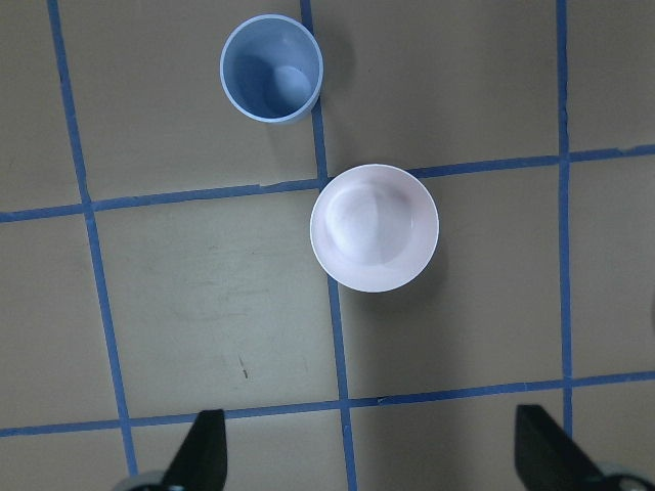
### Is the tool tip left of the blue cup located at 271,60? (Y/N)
N.

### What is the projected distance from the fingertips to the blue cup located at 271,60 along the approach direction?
It's 30.9 centimeters.

